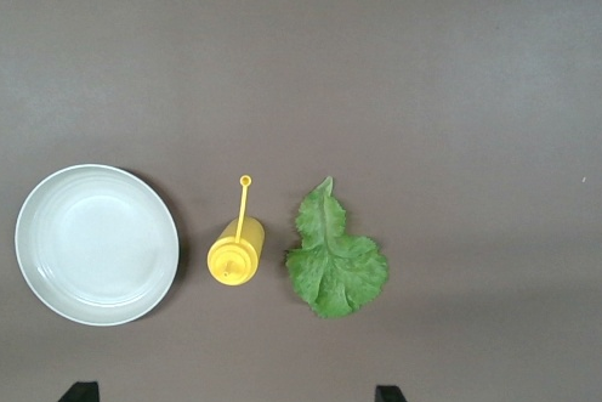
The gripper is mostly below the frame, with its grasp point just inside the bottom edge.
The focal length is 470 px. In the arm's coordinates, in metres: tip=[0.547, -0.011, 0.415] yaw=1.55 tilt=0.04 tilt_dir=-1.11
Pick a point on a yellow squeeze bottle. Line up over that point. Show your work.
Yellow squeeze bottle: at (237, 254)
Where the gripper would land: (271, 228)
Offset right in the image ≈ -0.028 m
Offset up in the image ≈ -0.003 m
Image right, in the arm's axes = (cos(yaw), sin(yaw)) = (cos(1.55), sin(1.55)) = (0.021, 1.000)
Image up, in the arm's axes = (-sin(yaw), cos(yaw)) = (-1.000, 0.021)
Move = offset right * image right + offset up * image up = -0.028 * (0.021, 1.000) + (-0.003) * (-1.000, 0.021) = (0.002, -0.028) m
Target = tip + move = (0.547, -0.011) + (0.002, -0.028) = (0.549, -0.039) m
Distance to move = sqrt(0.002^2 + (-0.028)^2) = 0.028 m
Lined up before moving (within 0.02 m)? 0.028 >= 0.02, so no
